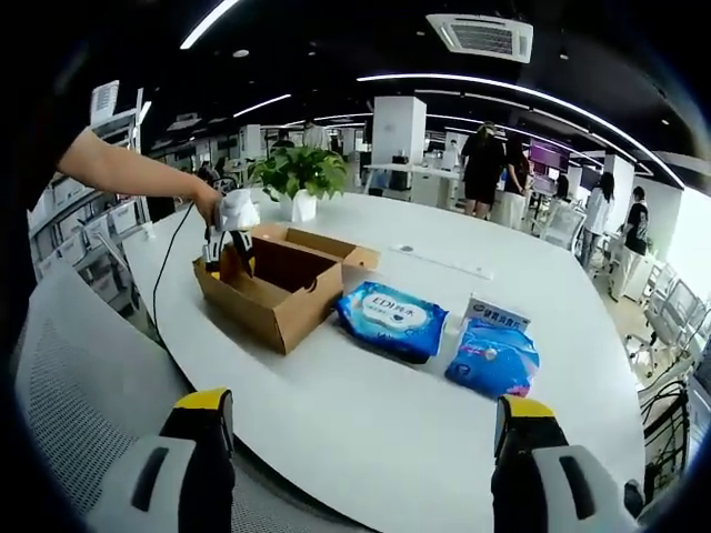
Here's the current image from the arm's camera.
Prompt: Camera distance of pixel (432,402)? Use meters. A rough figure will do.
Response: Its depth is about 0.27 meters.

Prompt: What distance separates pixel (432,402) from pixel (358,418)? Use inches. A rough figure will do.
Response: 4 inches

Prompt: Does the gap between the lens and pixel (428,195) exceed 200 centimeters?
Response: Yes.

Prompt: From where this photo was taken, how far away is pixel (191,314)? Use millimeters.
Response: Roughly 392 millimeters from the viewpoint.

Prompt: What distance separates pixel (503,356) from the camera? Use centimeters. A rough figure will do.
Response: I'd say 27 centimeters.

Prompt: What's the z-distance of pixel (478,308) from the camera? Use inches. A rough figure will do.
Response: Looks like 14 inches.

